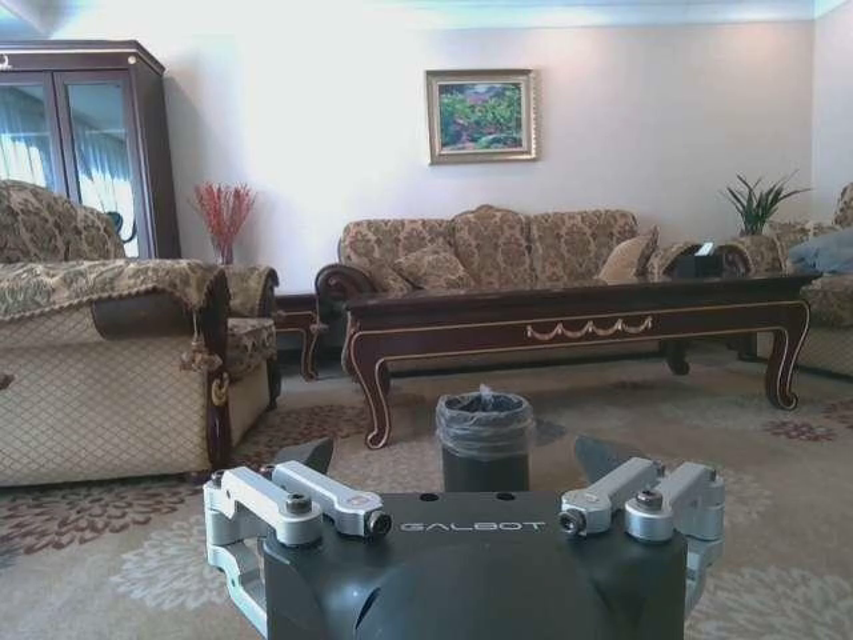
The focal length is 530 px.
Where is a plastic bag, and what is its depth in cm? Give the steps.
Pixel: (484, 426)
Endpoints: (436, 423), (533, 423)
Apparent size = 533 - 436 = 97 px
Actual size ~ 23.1 cm
Distance from the camera = focal length * actual size / apparent size = 530 * 23.1 / 97 = 126.2 cm
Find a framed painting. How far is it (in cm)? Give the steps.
Pixel: (481, 112)
Endpoints: (429, 117), (536, 114)
Apparent size = sqrt((536 - 429)**2 + (117 - 114)**2) = 107 px
Actual size ~ 77.9 cm
Distance from the camera = focal length * actual size / apparent size = 530 * 77.9 / 107 = 385.9 cm
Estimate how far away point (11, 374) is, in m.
1.448
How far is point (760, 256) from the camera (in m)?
2.705
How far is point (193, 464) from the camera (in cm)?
152.1
